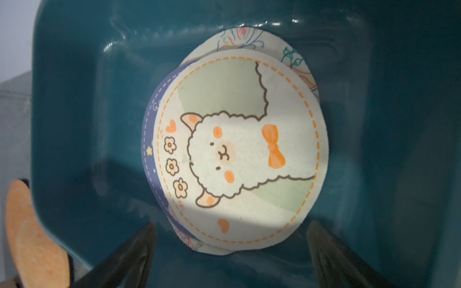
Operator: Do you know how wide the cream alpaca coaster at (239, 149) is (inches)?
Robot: My estimate is 6.7in.
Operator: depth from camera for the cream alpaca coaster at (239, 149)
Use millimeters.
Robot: It's roughly 145mm from the lens.
